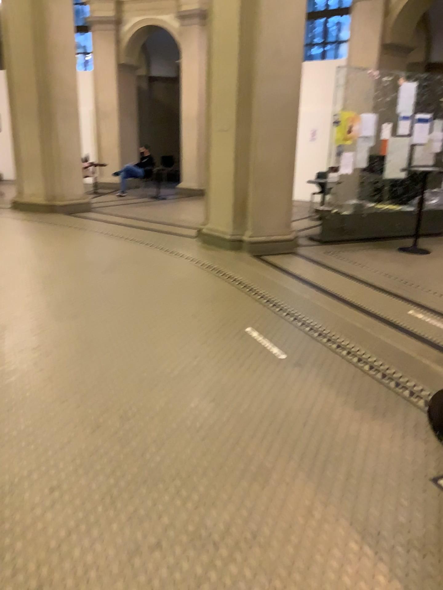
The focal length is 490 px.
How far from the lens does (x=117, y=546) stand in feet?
6.02

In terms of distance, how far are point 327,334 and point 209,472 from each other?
1892 mm

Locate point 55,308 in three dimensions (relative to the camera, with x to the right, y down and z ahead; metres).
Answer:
(-1.41, 0.17, 4.18)

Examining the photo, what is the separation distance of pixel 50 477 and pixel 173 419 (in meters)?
0.69

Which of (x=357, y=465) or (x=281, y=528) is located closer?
(x=281, y=528)

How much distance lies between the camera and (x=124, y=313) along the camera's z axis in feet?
13.6

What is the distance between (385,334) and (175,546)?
259 centimetres

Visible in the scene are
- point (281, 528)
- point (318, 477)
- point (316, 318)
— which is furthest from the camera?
point (316, 318)

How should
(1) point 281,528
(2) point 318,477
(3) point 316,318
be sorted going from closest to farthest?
(1) point 281,528 → (2) point 318,477 → (3) point 316,318

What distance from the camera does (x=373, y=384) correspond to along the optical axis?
10.1 ft

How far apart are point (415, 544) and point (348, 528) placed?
0.25 metres

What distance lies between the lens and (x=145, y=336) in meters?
3.71

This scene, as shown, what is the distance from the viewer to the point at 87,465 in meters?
2.27

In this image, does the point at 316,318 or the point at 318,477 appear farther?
the point at 316,318

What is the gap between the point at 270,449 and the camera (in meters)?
2.42

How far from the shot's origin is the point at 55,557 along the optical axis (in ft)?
5.84

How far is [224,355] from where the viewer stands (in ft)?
11.3

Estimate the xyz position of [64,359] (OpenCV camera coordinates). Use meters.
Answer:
(-1.05, 0.48, 3.30)

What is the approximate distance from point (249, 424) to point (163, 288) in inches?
93.6

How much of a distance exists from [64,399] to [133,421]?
488mm

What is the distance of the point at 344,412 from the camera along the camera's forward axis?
9.07 feet

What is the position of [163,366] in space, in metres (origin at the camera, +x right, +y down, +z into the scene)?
(-0.38, 0.52, 3.26)
